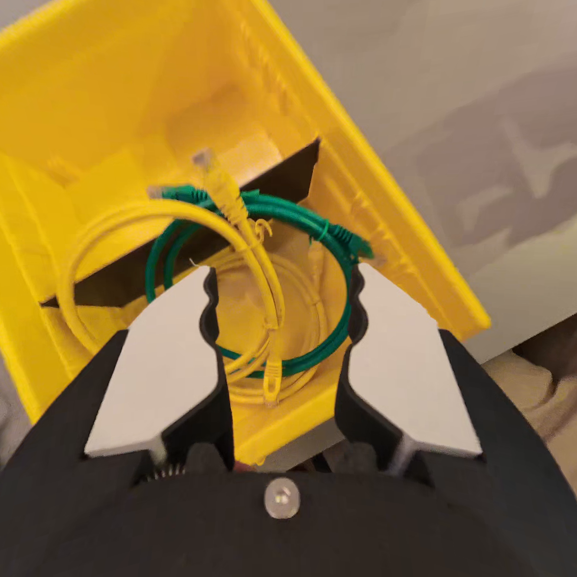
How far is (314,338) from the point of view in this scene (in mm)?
233

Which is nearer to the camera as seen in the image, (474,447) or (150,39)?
(474,447)

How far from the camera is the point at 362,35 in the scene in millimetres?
278

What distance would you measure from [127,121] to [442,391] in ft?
0.983

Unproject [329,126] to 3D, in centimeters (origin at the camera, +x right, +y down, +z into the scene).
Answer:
(2.2, -9.1, 16.8)

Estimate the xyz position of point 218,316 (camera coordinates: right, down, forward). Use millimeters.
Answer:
(-59, 23, 247)

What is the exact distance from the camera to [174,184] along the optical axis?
26.7 centimetres

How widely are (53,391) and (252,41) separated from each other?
0.244 m

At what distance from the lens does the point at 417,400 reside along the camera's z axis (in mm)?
69

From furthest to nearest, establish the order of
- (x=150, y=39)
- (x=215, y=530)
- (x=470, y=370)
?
(x=150, y=39) → (x=470, y=370) → (x=215, y=530)

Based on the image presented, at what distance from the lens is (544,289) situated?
23.8 centimetres

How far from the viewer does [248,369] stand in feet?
0.695

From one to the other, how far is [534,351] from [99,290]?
0.417 meters

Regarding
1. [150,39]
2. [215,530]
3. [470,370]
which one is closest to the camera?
[215,530]

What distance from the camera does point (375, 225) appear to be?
0.179m

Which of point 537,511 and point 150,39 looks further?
point 150,39

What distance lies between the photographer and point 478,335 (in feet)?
0.775

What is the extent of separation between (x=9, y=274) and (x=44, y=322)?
3.3cm

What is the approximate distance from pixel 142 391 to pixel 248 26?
0.229 metres

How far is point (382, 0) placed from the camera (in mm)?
281

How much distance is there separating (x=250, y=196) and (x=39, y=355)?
0.477ft

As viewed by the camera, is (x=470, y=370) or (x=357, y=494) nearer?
(x=357, y=494)

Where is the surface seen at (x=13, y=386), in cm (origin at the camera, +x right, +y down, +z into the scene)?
(-24.7, 8.8, 26.3)
